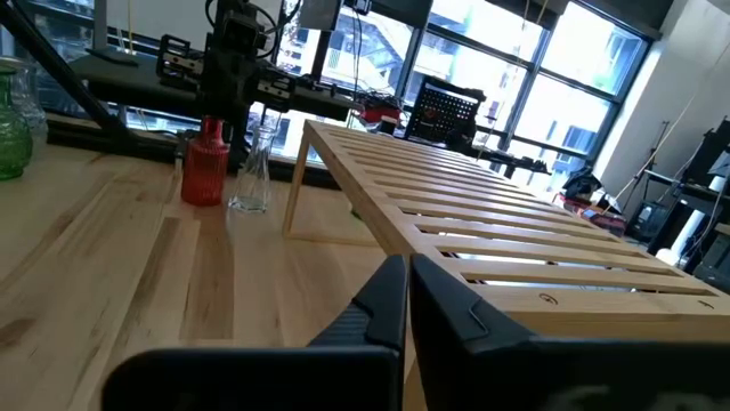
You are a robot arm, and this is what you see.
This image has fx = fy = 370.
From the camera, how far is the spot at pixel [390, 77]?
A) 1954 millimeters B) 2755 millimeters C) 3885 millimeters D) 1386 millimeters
C) 3885 millimeters
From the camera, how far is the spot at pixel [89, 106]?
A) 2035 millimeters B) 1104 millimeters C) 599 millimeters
C) 599 millimeters
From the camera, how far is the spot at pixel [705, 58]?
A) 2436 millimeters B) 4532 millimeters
B) 4532 millimeters
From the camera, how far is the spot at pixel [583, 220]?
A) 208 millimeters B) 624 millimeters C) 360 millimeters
C) 360 millimeters
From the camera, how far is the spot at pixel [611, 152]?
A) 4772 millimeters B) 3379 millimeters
A) 4772 millimeters
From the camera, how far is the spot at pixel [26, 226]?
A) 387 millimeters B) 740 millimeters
A) 387 millimeters
